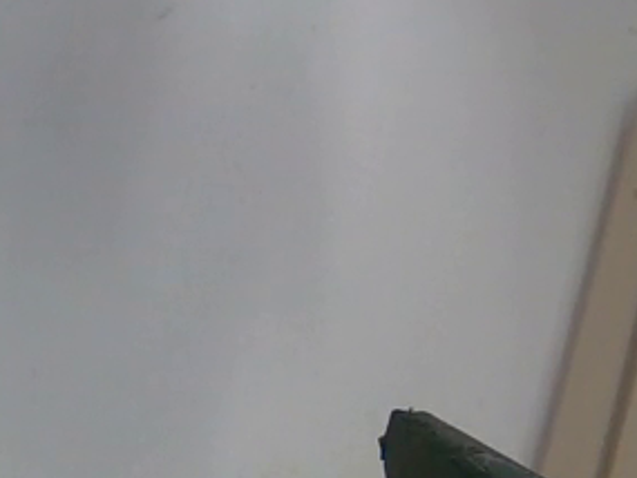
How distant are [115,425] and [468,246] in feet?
0.515

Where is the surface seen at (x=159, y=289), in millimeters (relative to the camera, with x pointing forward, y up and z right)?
(332, -17, -56)

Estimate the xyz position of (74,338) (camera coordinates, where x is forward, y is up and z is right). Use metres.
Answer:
(0.312, -0.033, -0.081)

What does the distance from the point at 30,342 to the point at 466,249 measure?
0.170 metres

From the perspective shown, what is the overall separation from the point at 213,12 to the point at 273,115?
5.7cm

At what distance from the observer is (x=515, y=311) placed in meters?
0.376

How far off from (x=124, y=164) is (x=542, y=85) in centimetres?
19.0

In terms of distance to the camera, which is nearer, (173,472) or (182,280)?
(173,472)

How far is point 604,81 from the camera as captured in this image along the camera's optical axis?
0.459 metres

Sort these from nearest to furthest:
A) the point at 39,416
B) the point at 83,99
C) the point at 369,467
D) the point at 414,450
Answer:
the point at 414,450
the point at 39,416
the point at 369,467
the point at 83,99

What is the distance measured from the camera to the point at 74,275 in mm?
324

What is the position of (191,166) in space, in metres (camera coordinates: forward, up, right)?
(0.365, 0.027, -0.049)

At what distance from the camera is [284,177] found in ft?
1.233

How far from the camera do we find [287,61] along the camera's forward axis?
0.408m

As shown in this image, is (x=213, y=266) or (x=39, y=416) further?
(x=213, y=266)

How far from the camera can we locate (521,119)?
0.430m

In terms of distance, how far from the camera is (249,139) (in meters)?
0.380

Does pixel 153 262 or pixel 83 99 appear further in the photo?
pixel 83 99

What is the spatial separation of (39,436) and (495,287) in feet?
0.592

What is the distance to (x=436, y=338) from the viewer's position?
14.11 inches

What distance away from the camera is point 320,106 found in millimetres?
401

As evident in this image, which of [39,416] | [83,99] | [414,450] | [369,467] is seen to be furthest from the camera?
[83,99]

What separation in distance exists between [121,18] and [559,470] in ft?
0.784
